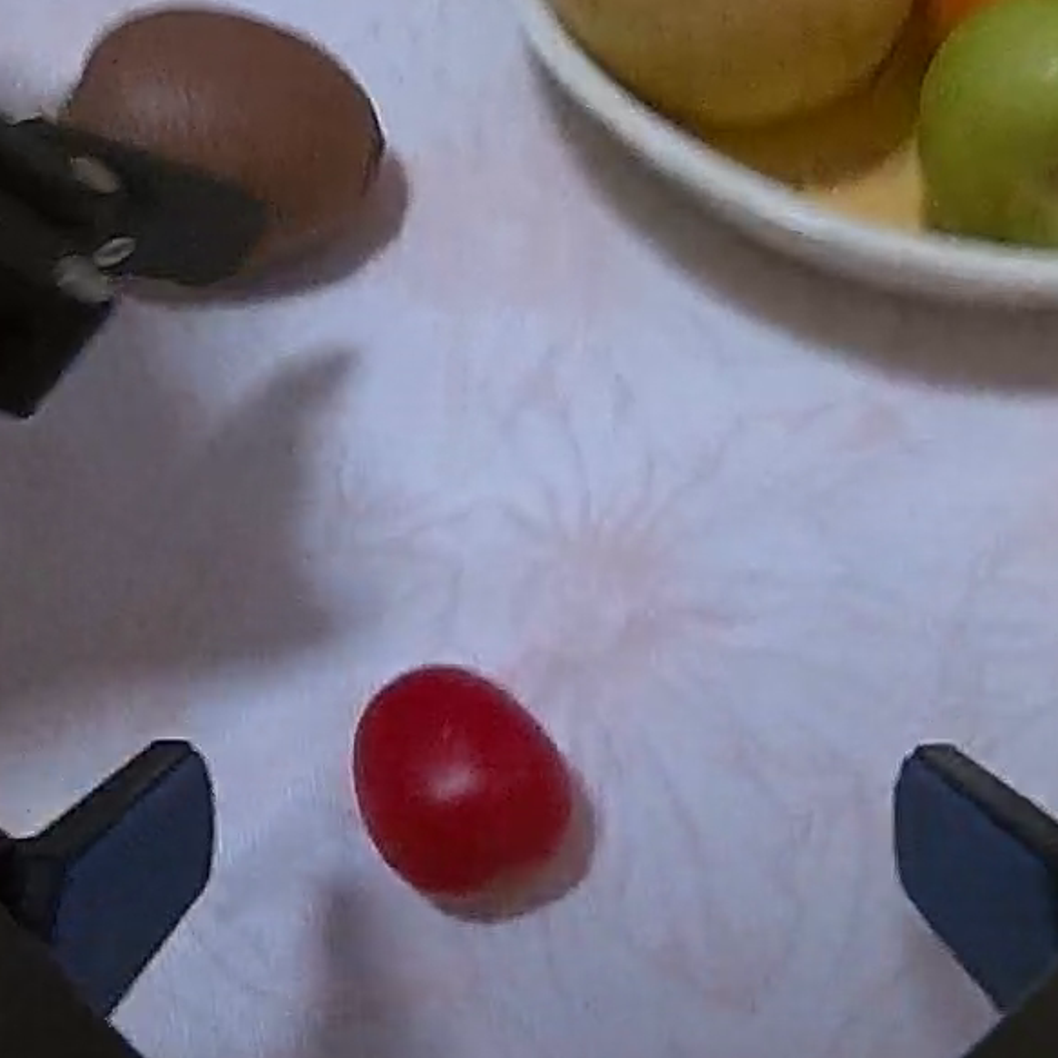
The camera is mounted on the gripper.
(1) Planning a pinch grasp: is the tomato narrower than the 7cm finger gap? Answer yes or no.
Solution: yes
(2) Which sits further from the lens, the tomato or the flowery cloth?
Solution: the flowery cloth
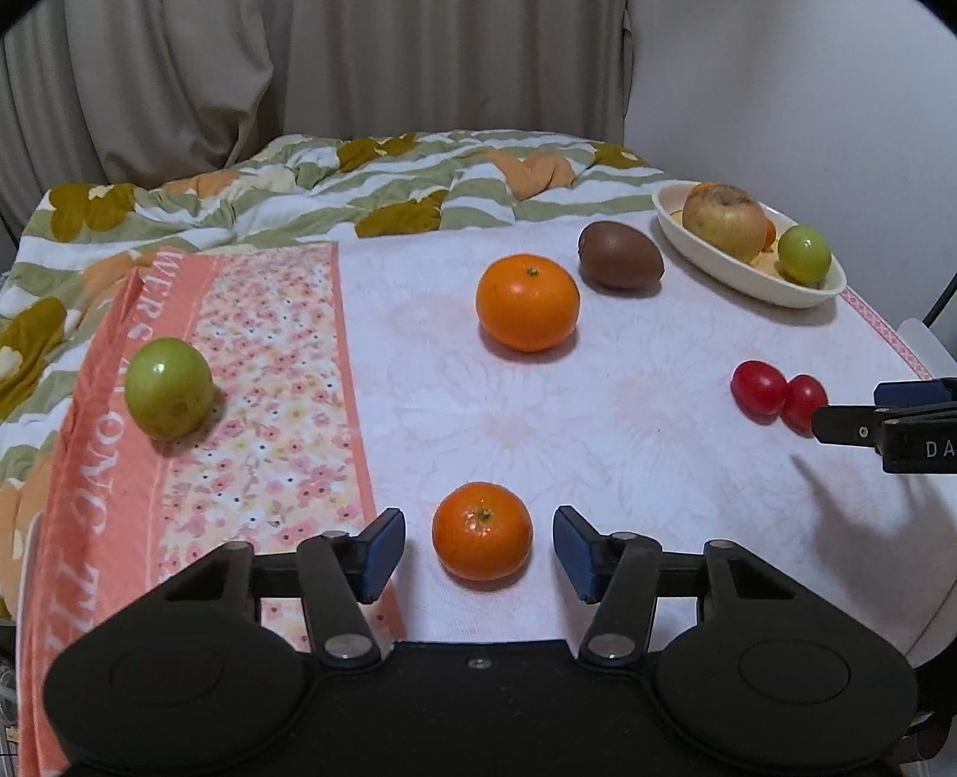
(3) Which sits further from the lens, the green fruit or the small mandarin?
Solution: the green fruit
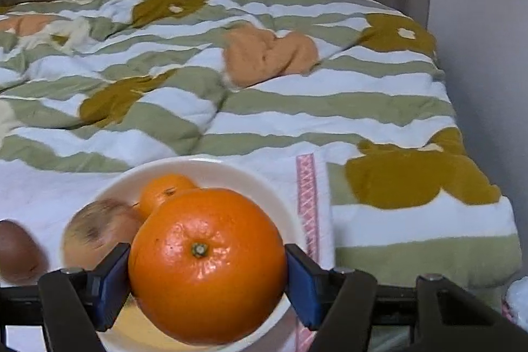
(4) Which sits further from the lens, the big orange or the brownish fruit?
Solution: the brownish fruit
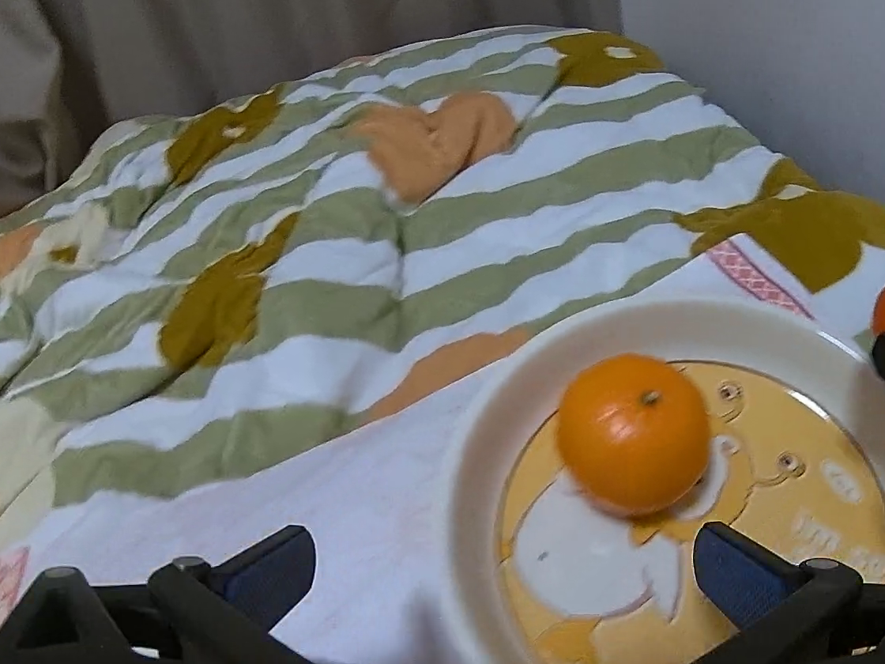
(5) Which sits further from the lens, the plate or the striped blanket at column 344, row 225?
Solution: the striped blanket
